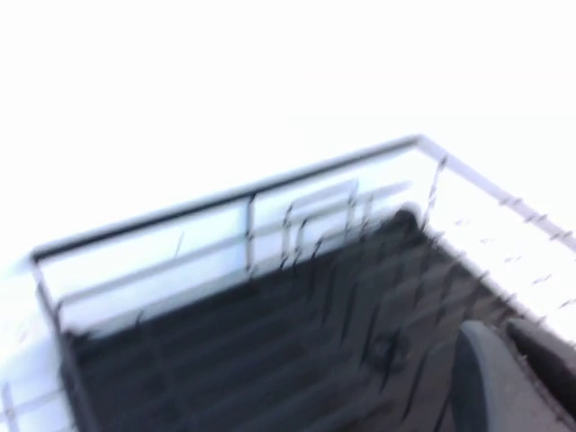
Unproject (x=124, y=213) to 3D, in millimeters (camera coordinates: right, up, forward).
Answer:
(-149, 7, 492)

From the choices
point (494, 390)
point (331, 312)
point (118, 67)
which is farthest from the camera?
point (331, 312)

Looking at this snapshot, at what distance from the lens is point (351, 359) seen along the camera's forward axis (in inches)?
21.66

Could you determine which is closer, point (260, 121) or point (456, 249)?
point (260, 121)

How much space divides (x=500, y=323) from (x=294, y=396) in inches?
9.82

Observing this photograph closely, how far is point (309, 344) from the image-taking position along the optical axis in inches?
22.17

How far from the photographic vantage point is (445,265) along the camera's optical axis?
67.9 centimetres

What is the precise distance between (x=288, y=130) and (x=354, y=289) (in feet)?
0.683

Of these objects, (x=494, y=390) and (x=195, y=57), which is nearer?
(x=494, y=390)

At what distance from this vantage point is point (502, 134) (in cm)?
74.5

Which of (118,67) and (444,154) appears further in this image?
(444,154)

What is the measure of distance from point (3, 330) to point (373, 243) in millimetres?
429

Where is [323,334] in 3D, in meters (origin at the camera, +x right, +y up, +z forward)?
(0.035, -0.119, 0.576)

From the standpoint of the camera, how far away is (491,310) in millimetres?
620

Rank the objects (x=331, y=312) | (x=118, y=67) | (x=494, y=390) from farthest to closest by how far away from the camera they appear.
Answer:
(x=331, y=312), (x=118, y=67), (x=494, y=390)

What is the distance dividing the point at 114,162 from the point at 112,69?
0.260 feet

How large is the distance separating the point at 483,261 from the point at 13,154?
0.542 metres

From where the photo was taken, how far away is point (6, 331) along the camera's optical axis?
0.493m

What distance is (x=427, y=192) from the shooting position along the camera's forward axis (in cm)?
73.3

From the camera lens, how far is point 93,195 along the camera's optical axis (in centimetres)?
46.3

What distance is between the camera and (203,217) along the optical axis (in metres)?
0.548

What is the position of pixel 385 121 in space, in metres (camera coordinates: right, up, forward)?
(0.105, 0.110, 0.603)

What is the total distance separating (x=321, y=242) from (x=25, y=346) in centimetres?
33.7
